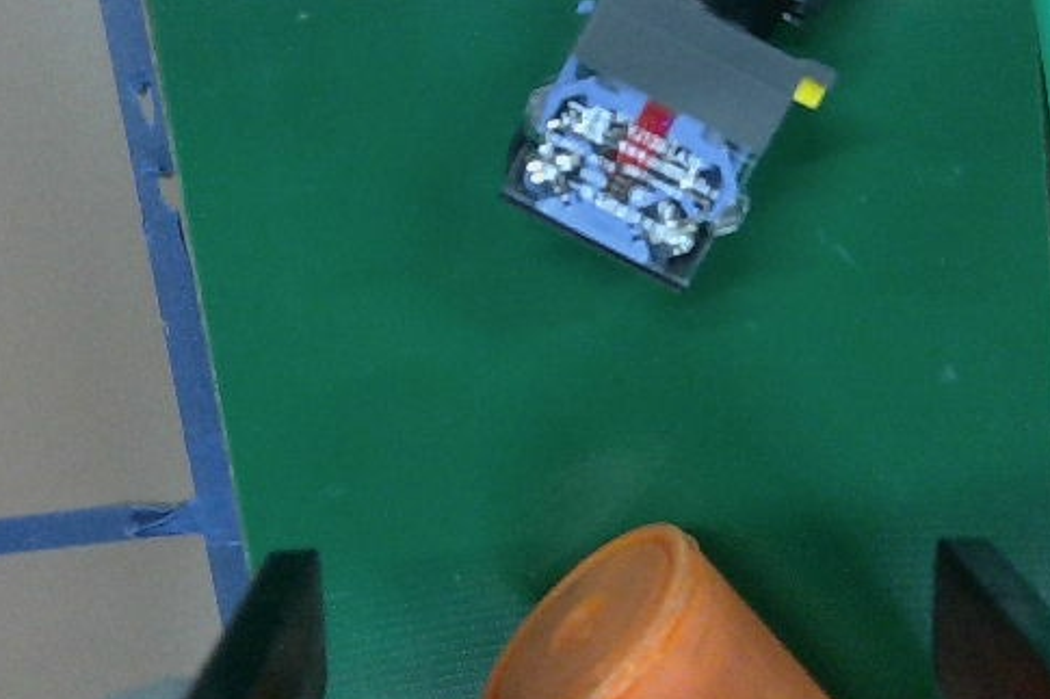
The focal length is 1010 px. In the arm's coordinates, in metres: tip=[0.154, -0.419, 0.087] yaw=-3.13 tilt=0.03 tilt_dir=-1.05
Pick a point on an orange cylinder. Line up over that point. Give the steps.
Orange cylinder: at (661, 639)
Spot straight below the gripper: (616, 523)
Gap right in the picture: about 0.006 m
Gap up in the picture: about -0.007 m
Picture right, in the arm's axes = (cos(yaw), sin(yaw)) = (cos(-3.13), sin(-3.13)) = (-1.000, -0.012)
Picture up, in the arm's axes = (-sin(yaw), cos(yaw)) = (0.012, -1.000)
Move = gap right * picture right + gap up * picture up = 0.006 * (-1.000, -0.012) + (-0.007) * (0.012, -1.000) = (-0.006, 0.007) m
New position = tip + move = (0.154, -0.419) + (-0.006, 0.007) = (0.148, -0.412) m
Distance to move = sqrt((-0.006)^2 + 0.007^2) = 0.009 m
Lined up before the move (within 0.02 m)? 0.009 < 0.02, so yes
